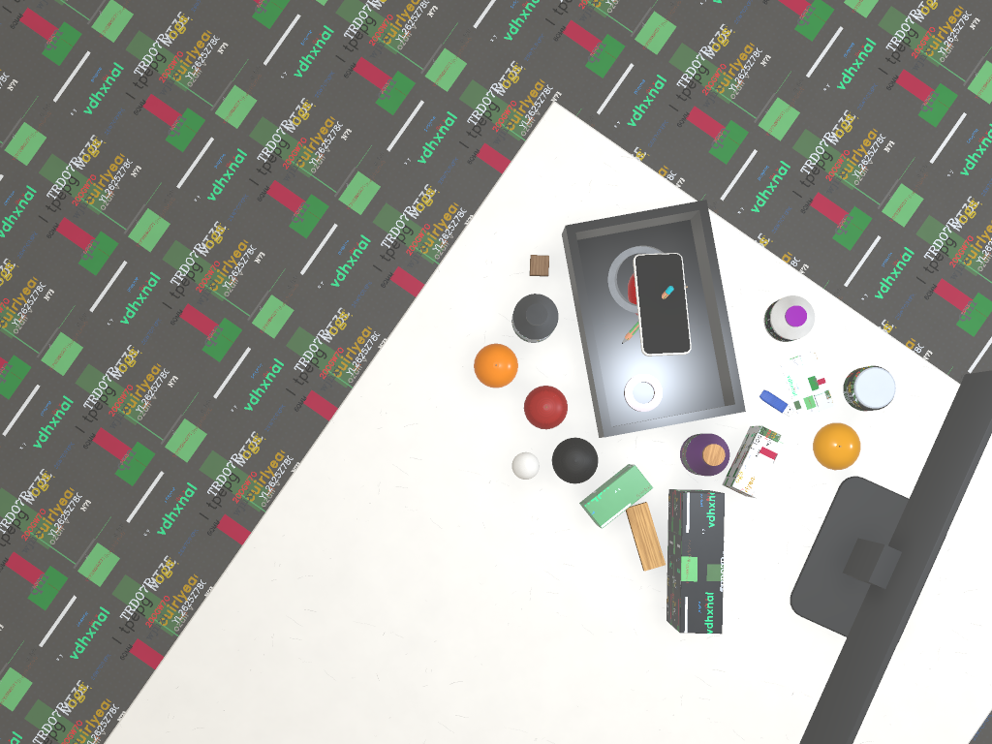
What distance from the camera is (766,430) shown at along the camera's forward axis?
3941 millimetres

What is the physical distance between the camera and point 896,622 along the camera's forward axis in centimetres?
363.1

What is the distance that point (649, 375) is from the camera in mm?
4083

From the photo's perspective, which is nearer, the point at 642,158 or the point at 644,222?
the point at 644,222

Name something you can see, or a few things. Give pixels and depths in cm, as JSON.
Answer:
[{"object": "box", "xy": [696, 561], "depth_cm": 383.0}, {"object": "jar", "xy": [869, 388], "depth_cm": 399.2}]

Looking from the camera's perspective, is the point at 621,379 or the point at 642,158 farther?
the point at 642,158

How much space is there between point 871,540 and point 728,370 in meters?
0.356

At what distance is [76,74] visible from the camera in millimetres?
4834

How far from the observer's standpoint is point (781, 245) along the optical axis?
483.6 centimetres

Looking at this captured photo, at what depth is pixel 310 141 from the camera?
483.4 cm

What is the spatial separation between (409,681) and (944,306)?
128.8 centimetres

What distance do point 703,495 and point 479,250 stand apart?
21.11 inches

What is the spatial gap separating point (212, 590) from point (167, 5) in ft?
3.974

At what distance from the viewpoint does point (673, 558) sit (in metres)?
3.971

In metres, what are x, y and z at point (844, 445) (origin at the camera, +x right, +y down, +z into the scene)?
(0.497, 0.104, 4.042)

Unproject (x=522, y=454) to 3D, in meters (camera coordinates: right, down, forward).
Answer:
(0.038, 0.119, 4.070)

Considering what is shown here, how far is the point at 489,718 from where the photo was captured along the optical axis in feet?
13.420
